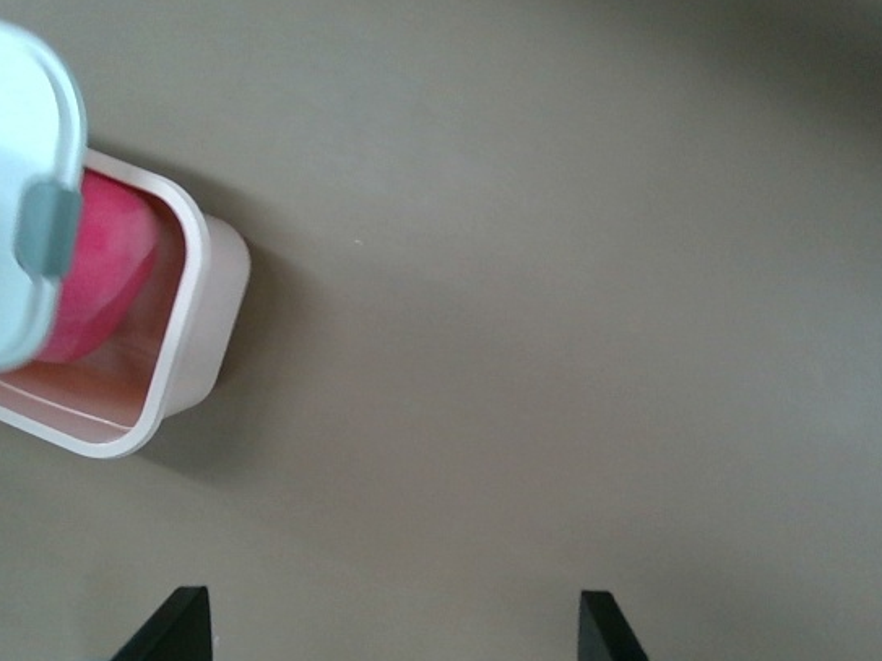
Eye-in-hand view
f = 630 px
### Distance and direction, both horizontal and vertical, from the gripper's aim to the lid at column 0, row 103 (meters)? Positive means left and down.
(0.272, -0.208)

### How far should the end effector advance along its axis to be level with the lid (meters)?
0.266

